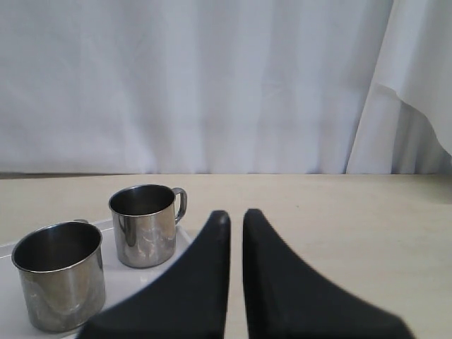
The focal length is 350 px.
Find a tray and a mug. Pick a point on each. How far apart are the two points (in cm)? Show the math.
Tray: pixel (124, 280), depth: about 42.2 cm
Mug: pixel (145, 222), depth: about 41.6 cm
Gap across the image: about 7.6 cm
Depth gap = 42.2 - 41.6 = 0.6 cm
Straight-line distance = sqrt(gap across the image^2 + depth gap^2) = sqrt(7.6^2 + 0.6^2) = 7.6 cm
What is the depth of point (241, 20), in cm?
60.9
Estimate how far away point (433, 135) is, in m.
0.747
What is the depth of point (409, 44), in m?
0.646
